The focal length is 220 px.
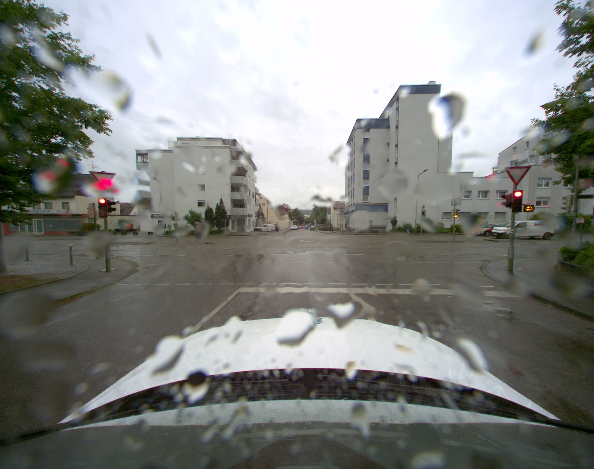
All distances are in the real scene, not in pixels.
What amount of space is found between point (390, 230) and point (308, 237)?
13662 millimetres

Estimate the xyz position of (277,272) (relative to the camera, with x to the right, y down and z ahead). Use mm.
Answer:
(-935, 1548, 8794)

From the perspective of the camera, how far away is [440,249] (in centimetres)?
1680

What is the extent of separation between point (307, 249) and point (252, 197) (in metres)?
33.6

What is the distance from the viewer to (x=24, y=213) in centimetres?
733

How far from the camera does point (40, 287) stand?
6615mm

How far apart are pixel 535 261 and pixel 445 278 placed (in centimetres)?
745

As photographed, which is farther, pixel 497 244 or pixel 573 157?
pixel 497 244

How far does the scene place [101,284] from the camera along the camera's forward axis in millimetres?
7273

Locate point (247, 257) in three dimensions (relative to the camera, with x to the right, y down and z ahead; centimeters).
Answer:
(-343, 151, 1423)

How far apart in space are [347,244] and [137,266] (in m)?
15.8

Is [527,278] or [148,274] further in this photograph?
[148,274]

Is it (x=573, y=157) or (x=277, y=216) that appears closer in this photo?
(x=573, y=157)

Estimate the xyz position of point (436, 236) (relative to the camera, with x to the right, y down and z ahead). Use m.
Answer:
(16.76, 0.36, 27.47)

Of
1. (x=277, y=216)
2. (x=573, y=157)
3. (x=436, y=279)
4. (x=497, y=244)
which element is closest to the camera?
(x=436, y=279)

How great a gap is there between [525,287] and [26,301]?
475 inches

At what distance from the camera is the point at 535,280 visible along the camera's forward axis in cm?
678

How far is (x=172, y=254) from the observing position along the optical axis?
16.0m

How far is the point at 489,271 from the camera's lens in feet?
28.4

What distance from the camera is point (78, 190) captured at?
882 centimetres

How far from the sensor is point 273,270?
930cm

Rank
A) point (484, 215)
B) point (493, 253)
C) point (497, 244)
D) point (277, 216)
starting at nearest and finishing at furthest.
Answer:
1. point (493, 253)
2. point (497, 244)
3. point (484, 215)
4. point (277, 216)

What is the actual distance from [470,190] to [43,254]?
48.9 m
